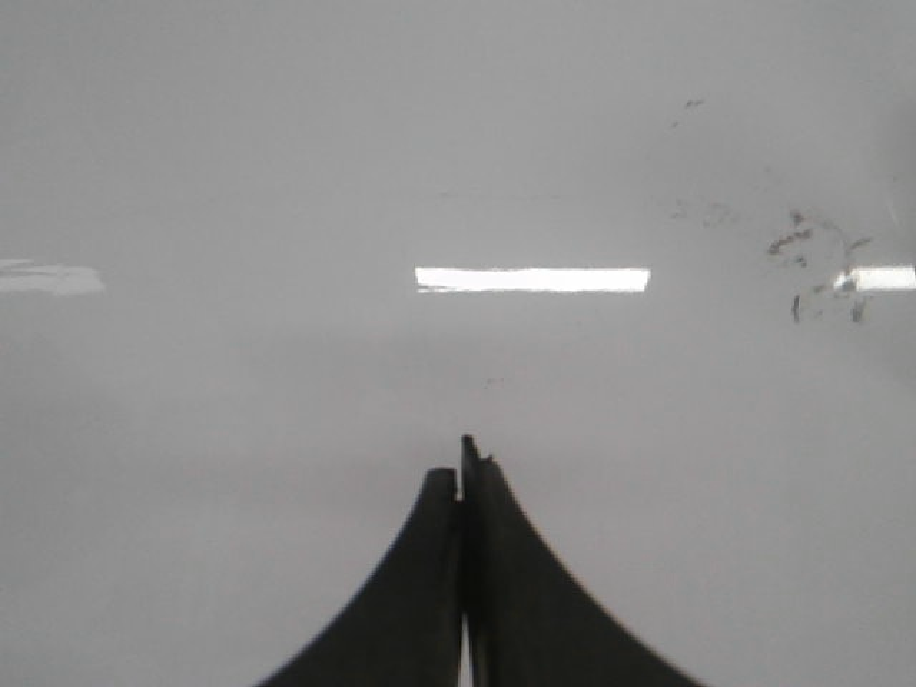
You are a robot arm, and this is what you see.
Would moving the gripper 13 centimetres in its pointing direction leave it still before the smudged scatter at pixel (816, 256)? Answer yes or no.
yes
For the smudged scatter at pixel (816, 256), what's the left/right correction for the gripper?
right by 18.0 centimetres
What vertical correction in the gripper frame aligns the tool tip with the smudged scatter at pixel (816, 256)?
down by 2.3 centimetres
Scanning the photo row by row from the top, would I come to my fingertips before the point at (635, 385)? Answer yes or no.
no
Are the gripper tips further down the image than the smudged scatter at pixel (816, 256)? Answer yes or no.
yes
